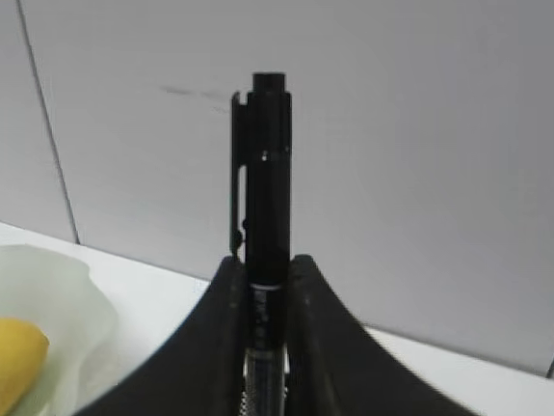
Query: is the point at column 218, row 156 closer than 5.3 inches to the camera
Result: No.
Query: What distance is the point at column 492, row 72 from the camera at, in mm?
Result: 242 millimeters from the camera.
